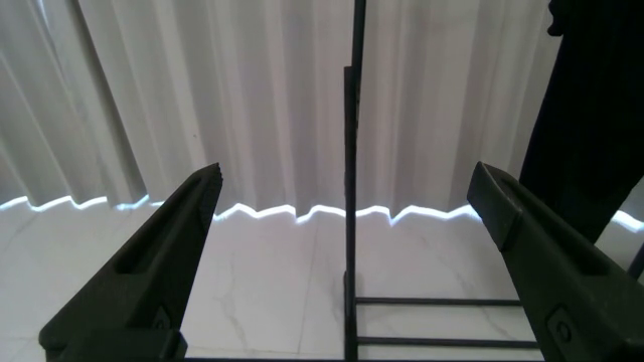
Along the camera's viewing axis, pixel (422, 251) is 49.6 in out.
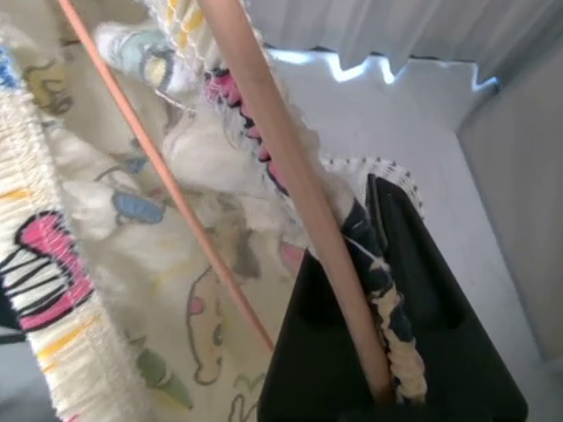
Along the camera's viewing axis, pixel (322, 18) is 53.6 in out.
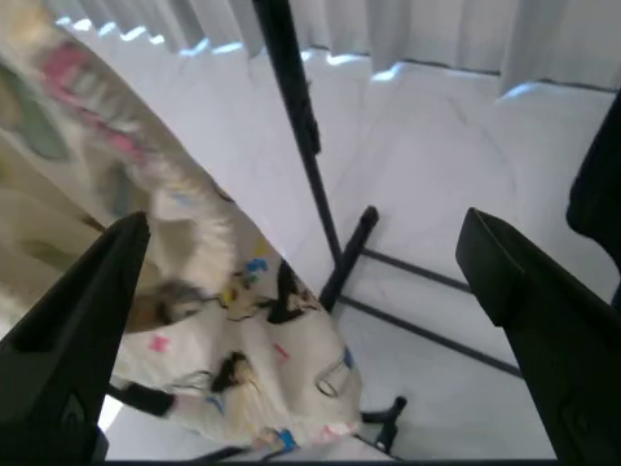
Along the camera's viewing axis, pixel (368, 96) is 56.0 in out.
